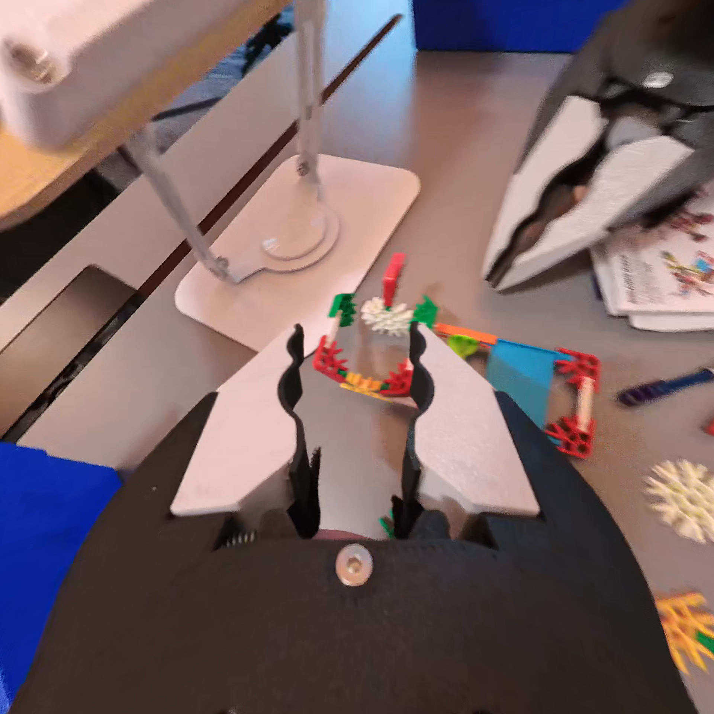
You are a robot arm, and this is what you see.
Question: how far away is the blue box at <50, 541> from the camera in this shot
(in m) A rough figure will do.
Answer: The camera is 0.14m from the blue box at <50, 541>.

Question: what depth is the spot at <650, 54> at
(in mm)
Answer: Its depth is about 137mm.

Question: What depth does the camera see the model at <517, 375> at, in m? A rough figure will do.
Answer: Estimated at 0.19m.

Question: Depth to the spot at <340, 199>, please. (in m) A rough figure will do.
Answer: Depth: 0.30m.

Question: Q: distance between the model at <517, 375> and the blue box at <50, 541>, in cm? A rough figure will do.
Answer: Around 26cm, point to point.

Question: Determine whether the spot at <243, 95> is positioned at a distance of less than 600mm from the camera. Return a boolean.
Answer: true

